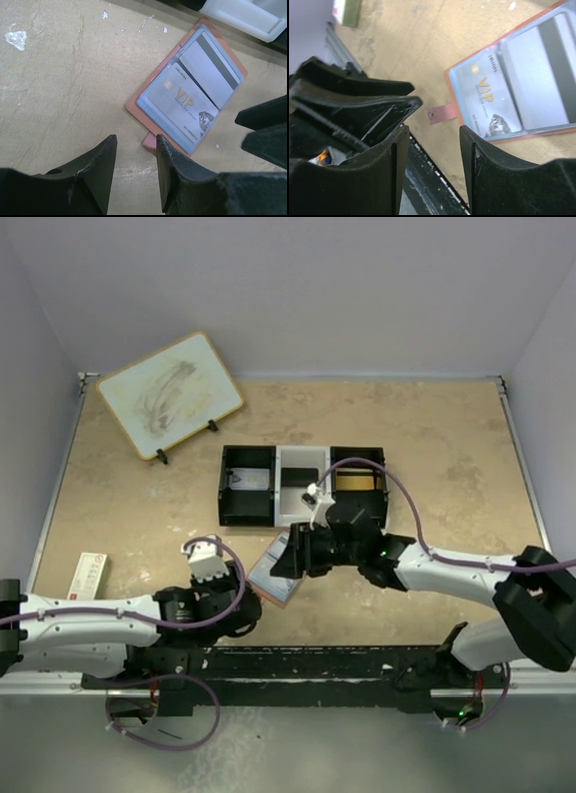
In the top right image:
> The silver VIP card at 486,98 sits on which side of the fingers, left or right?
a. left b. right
b.
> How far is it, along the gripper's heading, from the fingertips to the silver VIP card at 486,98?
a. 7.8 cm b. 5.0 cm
b.
